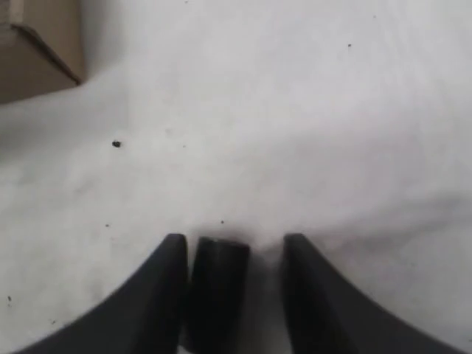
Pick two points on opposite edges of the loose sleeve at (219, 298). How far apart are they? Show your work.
True span ≈ 1.8 cm
Edges: (187, 292), (241, 302)
Apparent span = √((241 − 187)² + (302 − 292)²) = 55 px
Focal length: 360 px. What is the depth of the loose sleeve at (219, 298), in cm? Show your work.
Depth = focal length × true span ÷ apparent span = 360 × 1.8 ÷ 55 = 11.8 cm
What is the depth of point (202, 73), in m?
0.151
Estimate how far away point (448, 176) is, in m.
0.125
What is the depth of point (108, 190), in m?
0.144
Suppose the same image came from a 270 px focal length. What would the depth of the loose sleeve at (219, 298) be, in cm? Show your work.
Depth = focal length × true span ÷ apparent span = 270 × 1.8 ÷ 55 = 8.8 cm
